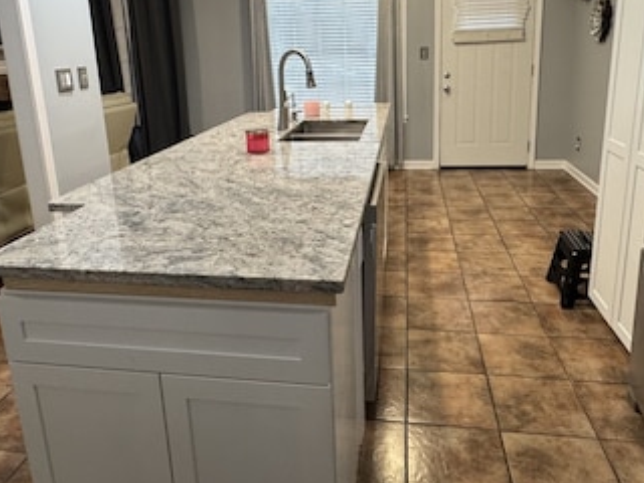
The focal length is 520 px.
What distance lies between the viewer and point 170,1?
480 cm

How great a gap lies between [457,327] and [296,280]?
1.76 meters

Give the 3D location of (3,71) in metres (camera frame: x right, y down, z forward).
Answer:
(-3.30, -1.78, 5.09)

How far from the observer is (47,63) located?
2.58 m

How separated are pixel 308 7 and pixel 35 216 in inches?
138

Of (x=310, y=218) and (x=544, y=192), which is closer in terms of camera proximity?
(x=310, y=218)

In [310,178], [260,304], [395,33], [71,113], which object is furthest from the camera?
[395,33]

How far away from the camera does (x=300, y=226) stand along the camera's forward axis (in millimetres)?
1250

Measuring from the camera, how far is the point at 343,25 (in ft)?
16.4

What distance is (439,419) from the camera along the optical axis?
2.00m

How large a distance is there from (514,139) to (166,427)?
4867 millimetres

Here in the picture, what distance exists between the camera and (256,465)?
45.9 inches

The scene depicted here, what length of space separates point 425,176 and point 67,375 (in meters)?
4.44

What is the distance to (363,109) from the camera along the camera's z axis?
10.6ft

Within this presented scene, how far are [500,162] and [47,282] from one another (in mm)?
4958

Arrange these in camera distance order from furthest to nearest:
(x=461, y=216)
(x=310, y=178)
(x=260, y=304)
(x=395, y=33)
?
(x=395, y=33) > (x=461, y=216) > (x=310, y=178) > (x=260, y=304)

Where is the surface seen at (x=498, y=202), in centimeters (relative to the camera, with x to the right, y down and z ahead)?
(145, -36, 431)

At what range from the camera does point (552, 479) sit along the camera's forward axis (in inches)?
68.5

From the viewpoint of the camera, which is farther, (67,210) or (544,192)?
(544,192)

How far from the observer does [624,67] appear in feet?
6.81

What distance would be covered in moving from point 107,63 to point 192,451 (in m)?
4.82

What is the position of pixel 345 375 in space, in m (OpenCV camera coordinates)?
(0.05, 0.31, 1.30)

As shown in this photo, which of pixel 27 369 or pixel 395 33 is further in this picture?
pixel 395 33
